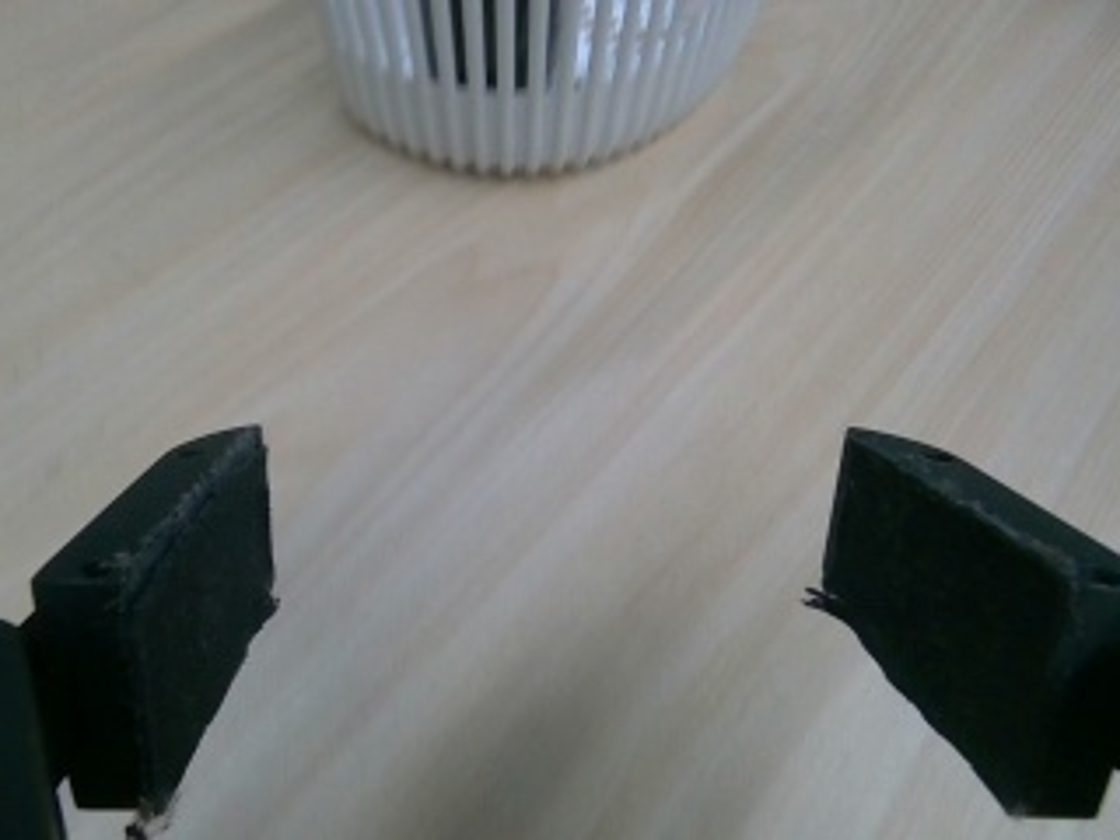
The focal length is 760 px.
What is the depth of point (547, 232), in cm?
21.7
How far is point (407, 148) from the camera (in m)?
0.229
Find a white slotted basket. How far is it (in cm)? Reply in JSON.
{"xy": [505, 85], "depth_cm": 19.6}
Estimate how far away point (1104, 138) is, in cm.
23.3
